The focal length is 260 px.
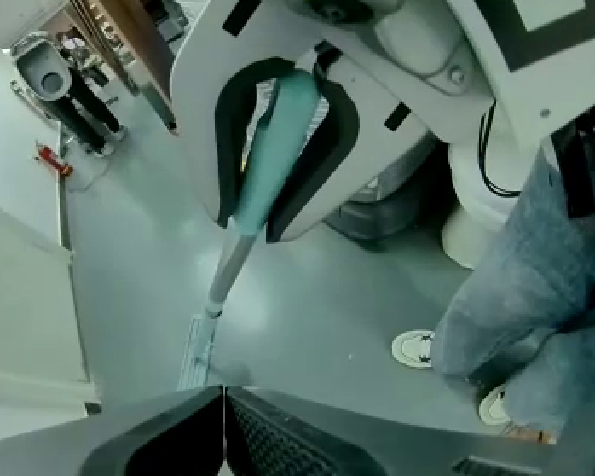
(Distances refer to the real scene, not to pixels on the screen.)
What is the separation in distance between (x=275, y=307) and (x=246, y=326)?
0.148 metres

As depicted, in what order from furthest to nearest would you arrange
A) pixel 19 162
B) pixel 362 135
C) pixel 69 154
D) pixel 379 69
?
1. pixel 69 154
2. pixel 19 162
3. pixel 362 135
4. pixel 379 69

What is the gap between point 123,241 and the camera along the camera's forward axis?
1.442m

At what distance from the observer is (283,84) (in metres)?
0.104

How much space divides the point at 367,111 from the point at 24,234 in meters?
2.048

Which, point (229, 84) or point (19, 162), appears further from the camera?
point (19, 162)

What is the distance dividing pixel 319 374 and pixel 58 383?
3.963 feet

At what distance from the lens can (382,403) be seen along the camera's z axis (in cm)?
82.0

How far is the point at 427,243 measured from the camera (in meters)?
1.101

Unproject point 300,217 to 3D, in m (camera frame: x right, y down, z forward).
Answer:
(0.002, -0.012, 0.151)

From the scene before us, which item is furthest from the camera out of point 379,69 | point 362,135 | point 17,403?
point 17,403

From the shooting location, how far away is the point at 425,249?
108.9cm

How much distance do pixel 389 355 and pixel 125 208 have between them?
6.123 feet

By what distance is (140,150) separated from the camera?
78.08 inches

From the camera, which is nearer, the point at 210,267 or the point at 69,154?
the point at 210,267

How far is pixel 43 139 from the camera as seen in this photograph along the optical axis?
7.532 ft

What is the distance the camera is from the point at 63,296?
1.172 meters

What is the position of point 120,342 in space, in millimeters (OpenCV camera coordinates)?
(-916, 556, 1072)

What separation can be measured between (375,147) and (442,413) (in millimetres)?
1032

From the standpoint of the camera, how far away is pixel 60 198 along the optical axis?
185.0 cm

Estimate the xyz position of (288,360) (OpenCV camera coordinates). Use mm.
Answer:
(-16, 472, 939)

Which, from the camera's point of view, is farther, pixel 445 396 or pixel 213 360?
pixel 213 360

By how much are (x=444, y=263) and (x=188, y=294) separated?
1.155 metres
